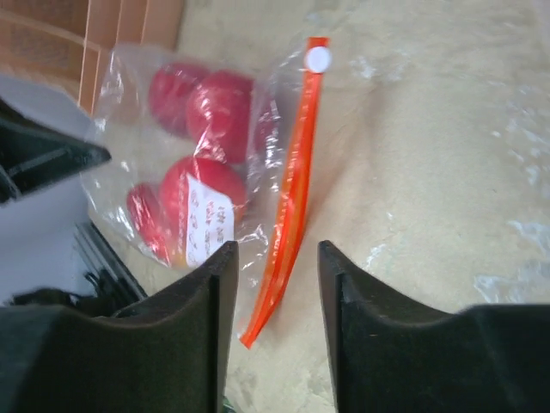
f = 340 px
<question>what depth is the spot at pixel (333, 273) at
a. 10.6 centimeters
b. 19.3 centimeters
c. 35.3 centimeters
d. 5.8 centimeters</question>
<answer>a</answer>
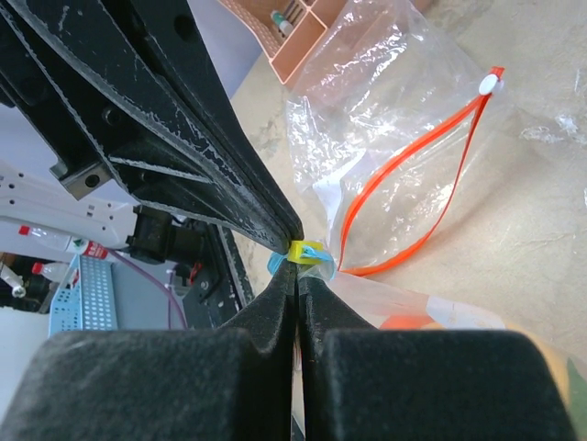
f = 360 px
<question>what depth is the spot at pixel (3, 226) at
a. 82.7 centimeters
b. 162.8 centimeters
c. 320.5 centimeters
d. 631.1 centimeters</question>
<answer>a</answer>
